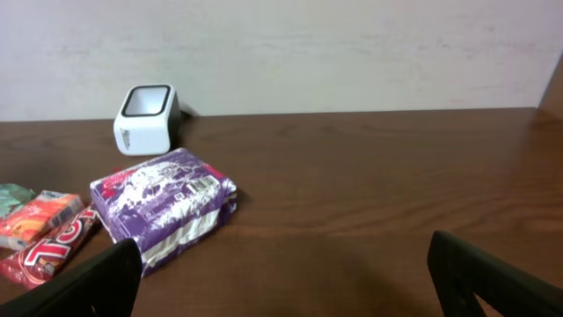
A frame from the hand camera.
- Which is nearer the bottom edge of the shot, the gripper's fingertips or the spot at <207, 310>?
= The spot at <207, 310>.
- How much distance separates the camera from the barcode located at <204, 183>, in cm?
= 30.8
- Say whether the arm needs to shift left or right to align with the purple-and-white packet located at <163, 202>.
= left
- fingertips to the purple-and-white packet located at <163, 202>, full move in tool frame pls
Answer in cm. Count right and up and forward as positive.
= [-11.5, -8.6, 16.5]
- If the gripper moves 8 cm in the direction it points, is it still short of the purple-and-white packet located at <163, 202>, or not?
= Yes.
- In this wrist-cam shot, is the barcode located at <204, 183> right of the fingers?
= No.
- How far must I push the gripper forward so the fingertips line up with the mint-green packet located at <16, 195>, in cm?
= 20.5
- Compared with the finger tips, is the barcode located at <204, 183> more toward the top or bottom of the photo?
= Top.
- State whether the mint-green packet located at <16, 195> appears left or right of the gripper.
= left
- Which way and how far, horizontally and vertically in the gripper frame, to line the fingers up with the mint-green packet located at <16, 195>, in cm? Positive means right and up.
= [-30.5, -10.4]
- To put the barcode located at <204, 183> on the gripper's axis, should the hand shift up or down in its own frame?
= down
